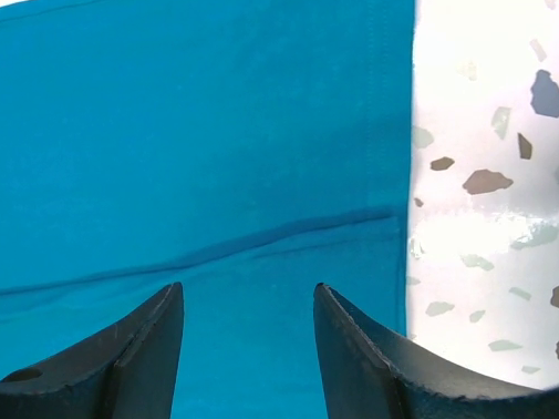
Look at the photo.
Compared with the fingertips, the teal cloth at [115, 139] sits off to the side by 3.0 inches left.
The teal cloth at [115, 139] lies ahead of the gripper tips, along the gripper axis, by 4.8 inches.
